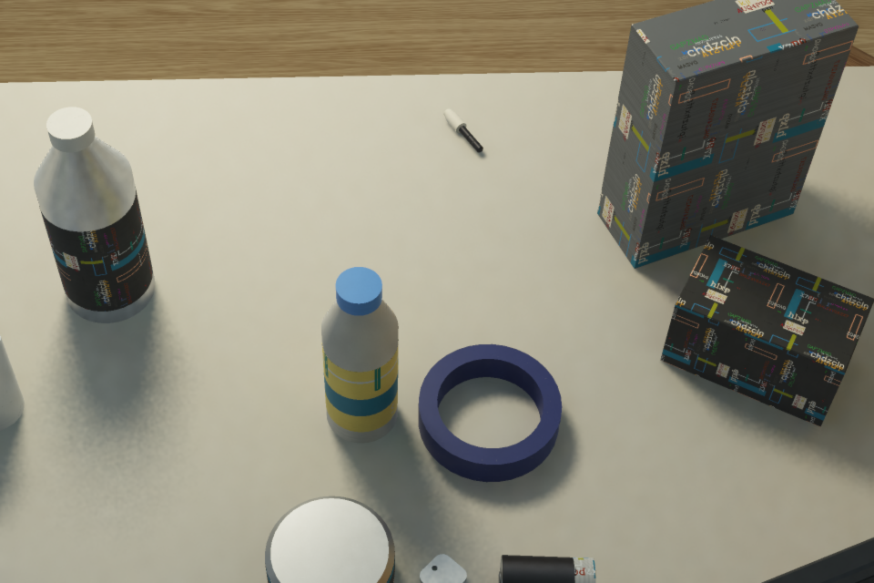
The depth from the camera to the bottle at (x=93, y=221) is 0.98 meters.
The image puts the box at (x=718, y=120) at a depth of 1.01 meters.
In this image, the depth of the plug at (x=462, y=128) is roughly 1.20 meters.
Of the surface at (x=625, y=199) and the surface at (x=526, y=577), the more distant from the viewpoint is the surface at (x=625, y=199).
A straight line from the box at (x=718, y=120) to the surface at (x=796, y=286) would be 0.13 meters long.
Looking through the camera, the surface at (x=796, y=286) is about 1.02 meters away.
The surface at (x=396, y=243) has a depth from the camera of 1.13 meters.
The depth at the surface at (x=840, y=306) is 1.01 meters.
